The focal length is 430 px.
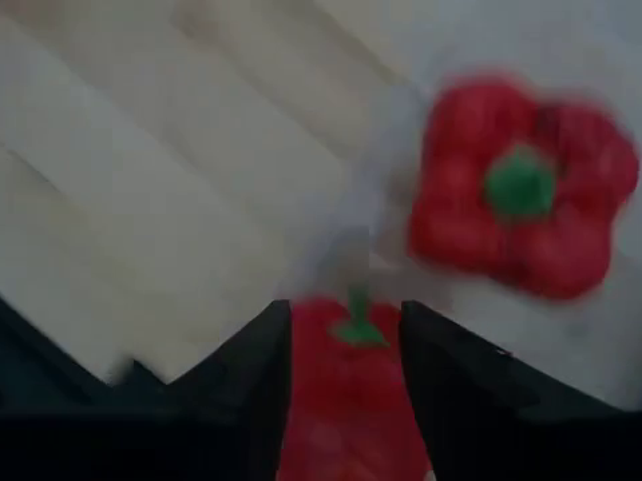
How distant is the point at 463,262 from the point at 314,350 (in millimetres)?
57

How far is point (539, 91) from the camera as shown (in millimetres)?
194

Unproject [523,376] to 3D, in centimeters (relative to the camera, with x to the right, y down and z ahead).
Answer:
(3.1, 2.1, 6.8)

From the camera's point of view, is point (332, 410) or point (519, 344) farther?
point (519, 344)

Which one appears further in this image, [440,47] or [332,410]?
[440,47]

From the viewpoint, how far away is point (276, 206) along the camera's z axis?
0.196 meters

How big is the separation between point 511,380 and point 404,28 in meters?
0.174

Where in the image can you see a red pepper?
(348, 393)

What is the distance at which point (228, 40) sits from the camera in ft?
0.646

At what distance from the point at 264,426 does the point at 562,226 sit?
0.310ft

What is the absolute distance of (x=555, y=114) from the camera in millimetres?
123

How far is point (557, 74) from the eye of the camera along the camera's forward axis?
0.195 meters

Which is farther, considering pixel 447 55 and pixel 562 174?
pixel 447 55

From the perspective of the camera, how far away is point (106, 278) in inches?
7.74

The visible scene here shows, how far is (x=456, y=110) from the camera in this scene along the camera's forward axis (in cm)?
12.4

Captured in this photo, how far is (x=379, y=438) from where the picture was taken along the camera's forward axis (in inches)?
5.73

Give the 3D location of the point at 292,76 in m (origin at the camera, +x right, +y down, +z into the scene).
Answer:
(-0.013, -0.074, 0.196)

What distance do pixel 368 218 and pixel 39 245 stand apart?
15.2 cm
